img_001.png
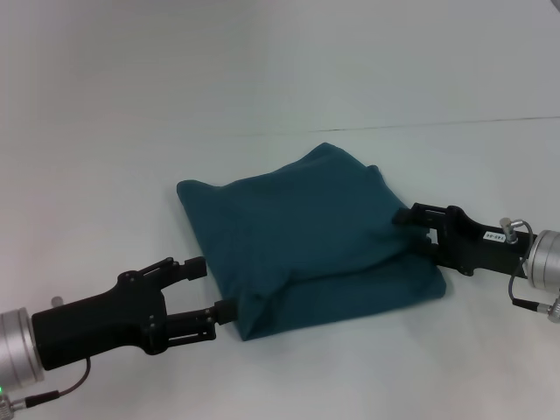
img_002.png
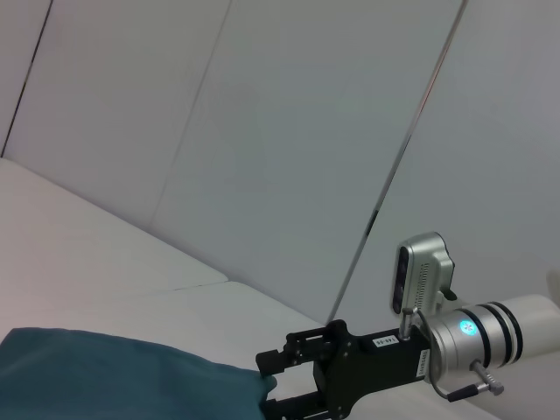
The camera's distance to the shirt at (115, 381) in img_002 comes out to 17.8 inches.
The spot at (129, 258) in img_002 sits 31.7 inches from the camera.
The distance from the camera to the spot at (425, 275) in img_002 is 18.4 inches.
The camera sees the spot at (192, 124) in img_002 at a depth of 38.1 inches.
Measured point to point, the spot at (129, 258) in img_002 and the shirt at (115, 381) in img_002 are 14.6 inches apart.
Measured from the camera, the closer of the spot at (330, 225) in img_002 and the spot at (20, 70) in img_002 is the spot at (330, 225) in img_002.
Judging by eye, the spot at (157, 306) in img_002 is 26.0 inches from the camera.
